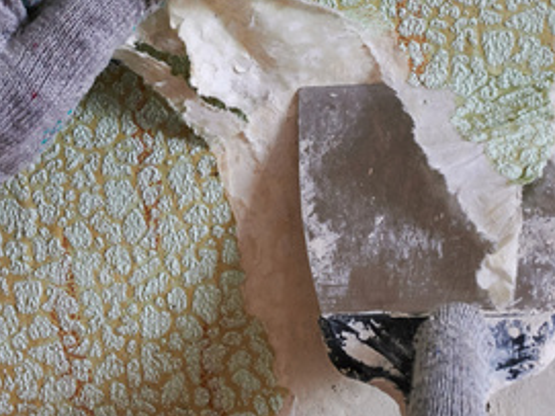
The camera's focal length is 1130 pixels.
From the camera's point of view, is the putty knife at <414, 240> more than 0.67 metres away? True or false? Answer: false
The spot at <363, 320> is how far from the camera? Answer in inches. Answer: approximately 18.3 inches
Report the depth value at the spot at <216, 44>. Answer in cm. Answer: approximately 45.6 centimetres
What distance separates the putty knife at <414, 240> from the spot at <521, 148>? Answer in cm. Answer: approximately 5.6 centimetres
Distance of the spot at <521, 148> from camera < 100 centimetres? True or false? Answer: true
